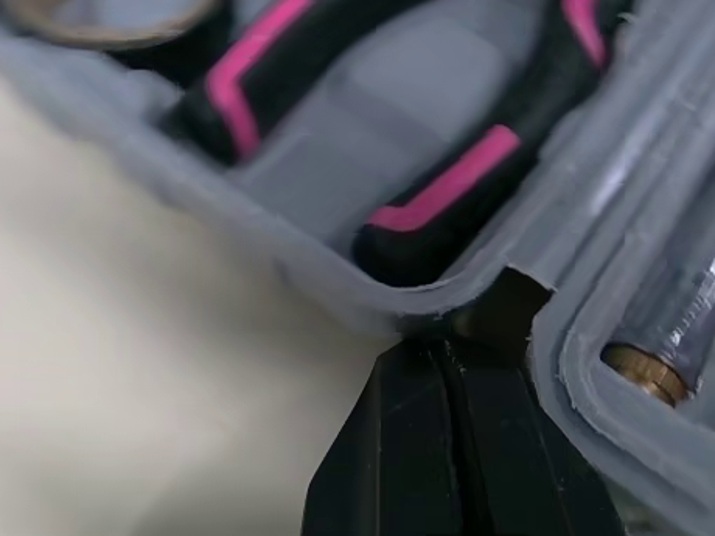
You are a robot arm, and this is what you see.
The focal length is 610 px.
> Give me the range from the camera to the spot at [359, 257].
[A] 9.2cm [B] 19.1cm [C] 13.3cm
[A] 9.2cm
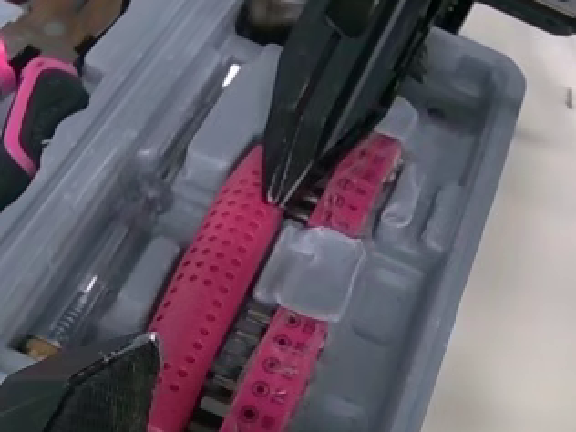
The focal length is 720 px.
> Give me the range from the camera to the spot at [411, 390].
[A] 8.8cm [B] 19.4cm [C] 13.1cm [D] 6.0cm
[B] 19.4cm
